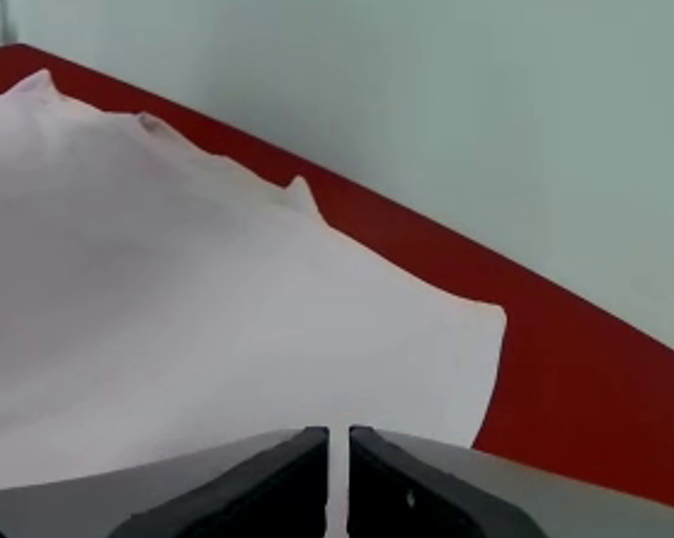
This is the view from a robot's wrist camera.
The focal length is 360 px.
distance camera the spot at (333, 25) 12.3 inches
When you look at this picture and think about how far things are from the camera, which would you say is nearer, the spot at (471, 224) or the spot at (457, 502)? the spot at (457, 502)
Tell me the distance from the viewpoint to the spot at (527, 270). 13.1 inches
